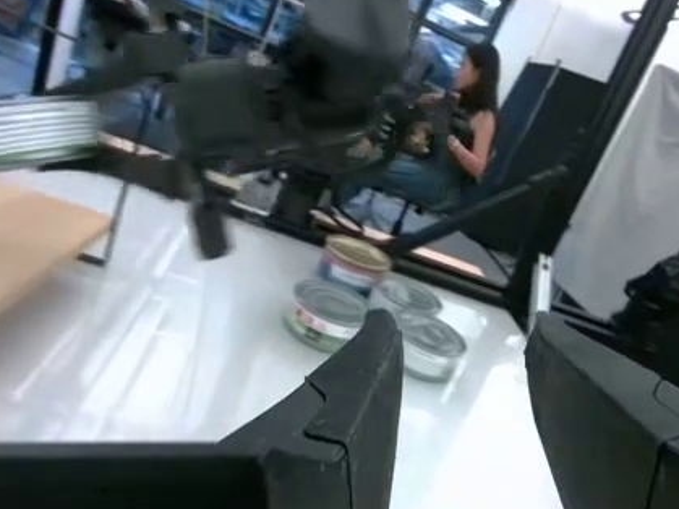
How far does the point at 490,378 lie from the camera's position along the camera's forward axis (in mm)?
600

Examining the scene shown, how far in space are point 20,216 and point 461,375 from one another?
1.458ft

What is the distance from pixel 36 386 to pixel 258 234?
40.2 centimetres

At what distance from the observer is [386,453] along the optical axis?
83mm

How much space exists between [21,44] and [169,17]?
391.8 cm

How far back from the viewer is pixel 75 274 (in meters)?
0.500

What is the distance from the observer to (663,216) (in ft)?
9.600

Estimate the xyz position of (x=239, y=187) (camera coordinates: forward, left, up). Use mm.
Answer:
(816, 147, 101)

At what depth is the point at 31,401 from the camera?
356 millimetres

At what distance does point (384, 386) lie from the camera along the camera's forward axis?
7.8 cm

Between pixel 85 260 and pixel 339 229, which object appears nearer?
pixel 85 260

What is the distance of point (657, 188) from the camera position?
3.025 m

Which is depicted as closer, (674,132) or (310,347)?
(310,347)

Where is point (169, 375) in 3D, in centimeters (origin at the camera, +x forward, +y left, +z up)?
(42.1, 12.7, -9.2)

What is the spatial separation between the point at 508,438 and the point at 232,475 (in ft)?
1.710

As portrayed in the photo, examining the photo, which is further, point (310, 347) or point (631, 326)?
point (631, 326)

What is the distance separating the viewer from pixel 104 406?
372 mm

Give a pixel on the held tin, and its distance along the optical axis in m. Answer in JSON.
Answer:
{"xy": [8, 128], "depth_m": 0.339}
